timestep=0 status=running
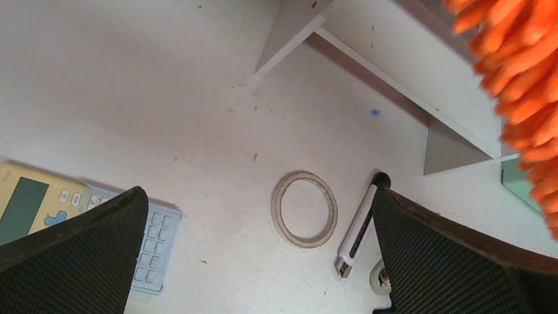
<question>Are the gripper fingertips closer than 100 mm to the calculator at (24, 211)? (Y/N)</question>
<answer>N.</answer>
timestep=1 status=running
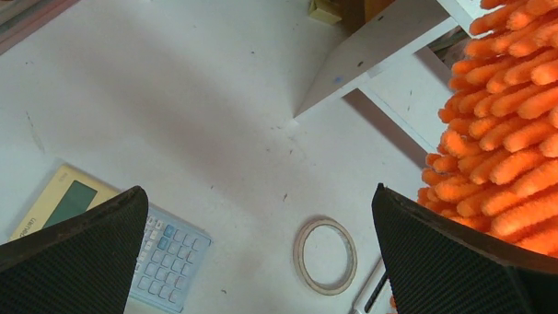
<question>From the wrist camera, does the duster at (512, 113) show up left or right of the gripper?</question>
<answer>Right.</answer>
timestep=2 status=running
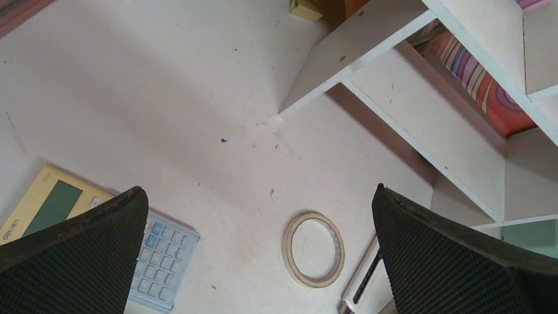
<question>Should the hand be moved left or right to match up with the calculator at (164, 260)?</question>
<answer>Left.</answer>
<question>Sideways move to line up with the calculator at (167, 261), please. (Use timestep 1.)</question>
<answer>Left: 91 mm.</answer>
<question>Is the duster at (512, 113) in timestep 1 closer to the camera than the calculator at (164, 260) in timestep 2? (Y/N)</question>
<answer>Y.</answer>
